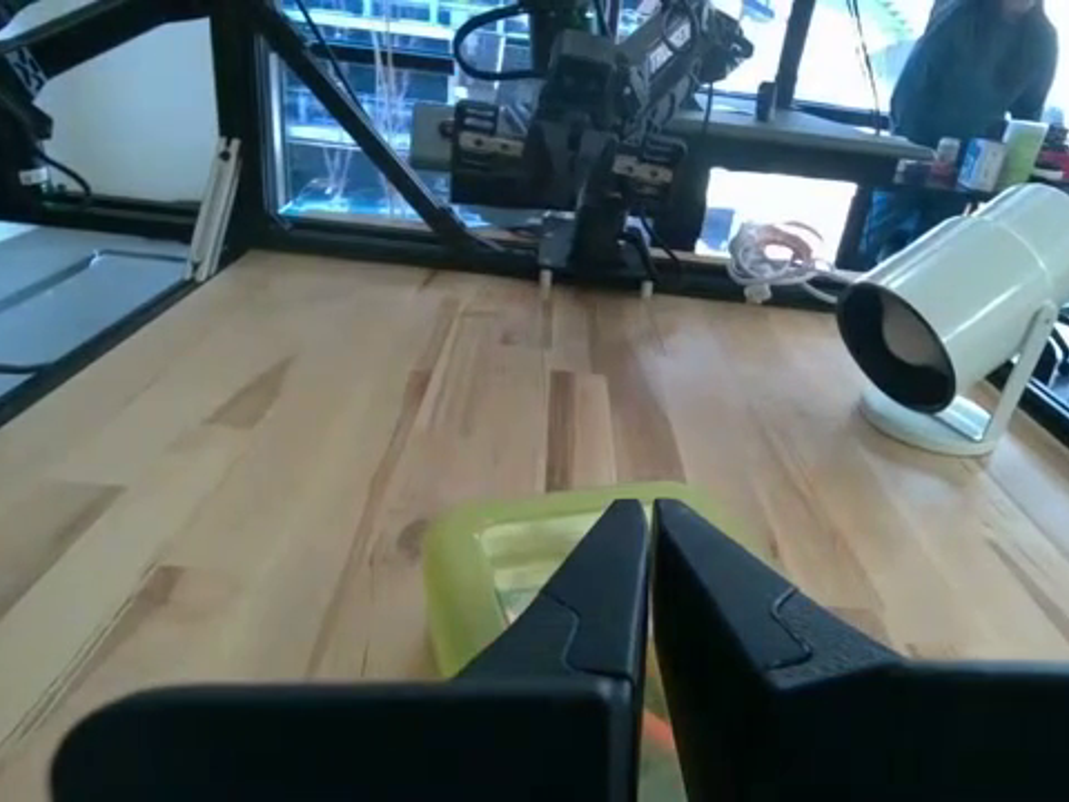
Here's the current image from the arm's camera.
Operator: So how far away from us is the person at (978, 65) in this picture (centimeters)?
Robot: 213 cm
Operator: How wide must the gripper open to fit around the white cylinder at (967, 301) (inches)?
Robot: 5 in
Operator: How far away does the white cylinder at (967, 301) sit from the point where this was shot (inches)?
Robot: 18 in
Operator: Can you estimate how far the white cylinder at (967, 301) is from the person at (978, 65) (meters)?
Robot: 2.14 m
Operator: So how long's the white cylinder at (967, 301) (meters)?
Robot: 0.20 m
